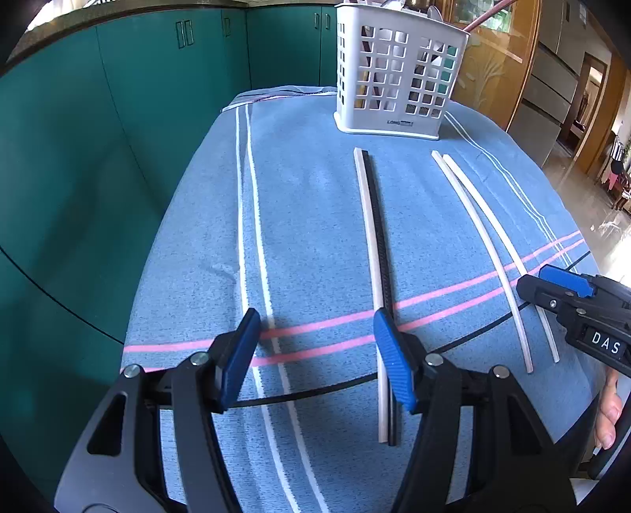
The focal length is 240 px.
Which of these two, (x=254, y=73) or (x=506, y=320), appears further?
(x=254, y=73)

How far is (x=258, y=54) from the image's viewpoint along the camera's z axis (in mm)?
1053

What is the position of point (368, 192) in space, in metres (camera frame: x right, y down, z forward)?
(0.044, -0.048, 0.195)

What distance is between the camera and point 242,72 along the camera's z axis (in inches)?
40.57

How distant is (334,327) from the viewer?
13.0 cm

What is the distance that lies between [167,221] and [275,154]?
0.122m

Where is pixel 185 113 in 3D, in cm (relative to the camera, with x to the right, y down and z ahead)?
(-42.9, -45.0, 61.9)

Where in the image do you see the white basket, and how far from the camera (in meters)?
(394, 79), 0.205 meters

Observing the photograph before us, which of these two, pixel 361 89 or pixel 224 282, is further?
pixel 361 89

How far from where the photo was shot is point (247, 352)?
0.092 meters

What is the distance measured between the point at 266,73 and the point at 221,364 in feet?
5.189

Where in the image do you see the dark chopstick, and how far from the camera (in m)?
(381, 252), 0.162 m

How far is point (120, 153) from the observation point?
14.83 inches

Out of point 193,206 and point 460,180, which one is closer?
point 193,206

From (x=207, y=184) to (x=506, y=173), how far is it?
362mm

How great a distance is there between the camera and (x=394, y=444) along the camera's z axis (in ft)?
0.297

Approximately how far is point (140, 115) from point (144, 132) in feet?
0.159

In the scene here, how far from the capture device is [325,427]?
97mm

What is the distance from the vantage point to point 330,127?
26.9 cm
